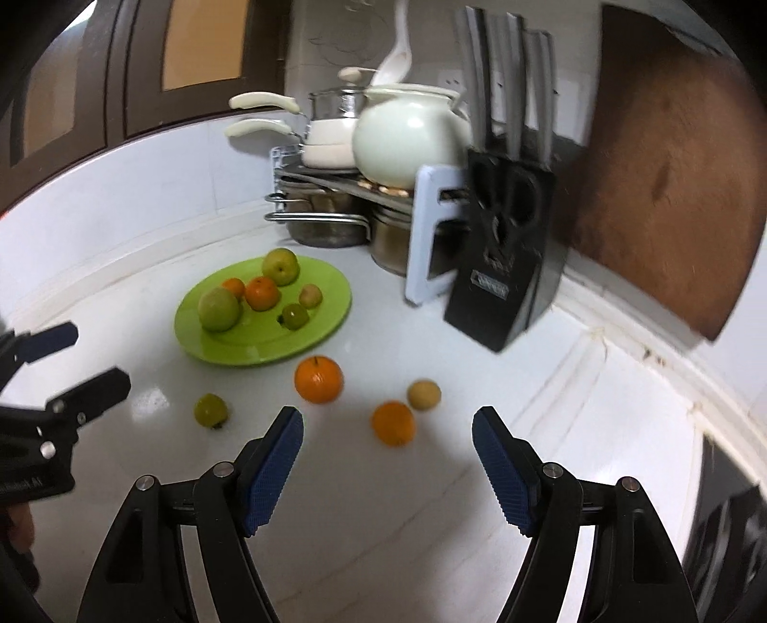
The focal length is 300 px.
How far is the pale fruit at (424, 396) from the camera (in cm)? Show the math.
True size ≈ 2.7 cm
Opposite edges: (416, 381), (431, 409)
Size in pixels = √((431 − 416)² + (409 − 381)²) = 32 px
Distance = focal length × true size / size in pixels = 300 × 2.7 / 32 = 25.3 cm
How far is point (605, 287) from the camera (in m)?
0.342
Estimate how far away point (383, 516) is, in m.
0.174
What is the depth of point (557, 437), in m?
0.226
